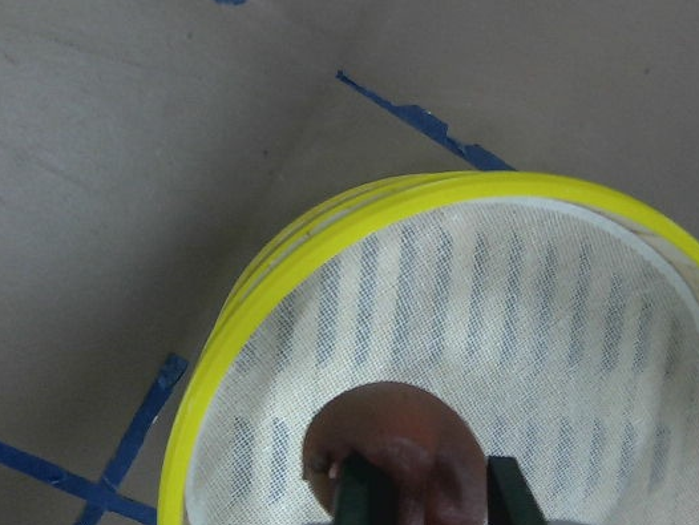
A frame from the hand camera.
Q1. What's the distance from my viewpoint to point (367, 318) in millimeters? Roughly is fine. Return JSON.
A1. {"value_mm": 221}

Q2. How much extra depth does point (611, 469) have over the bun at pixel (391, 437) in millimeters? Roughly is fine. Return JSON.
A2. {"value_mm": 84}

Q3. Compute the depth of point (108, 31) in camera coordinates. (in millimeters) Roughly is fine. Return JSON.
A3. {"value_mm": 278}

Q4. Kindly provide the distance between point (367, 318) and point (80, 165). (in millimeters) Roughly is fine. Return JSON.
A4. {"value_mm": 155}

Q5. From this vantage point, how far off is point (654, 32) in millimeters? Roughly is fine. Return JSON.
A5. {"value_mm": 308}

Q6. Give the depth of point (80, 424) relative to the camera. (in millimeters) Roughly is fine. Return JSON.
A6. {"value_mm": 297}

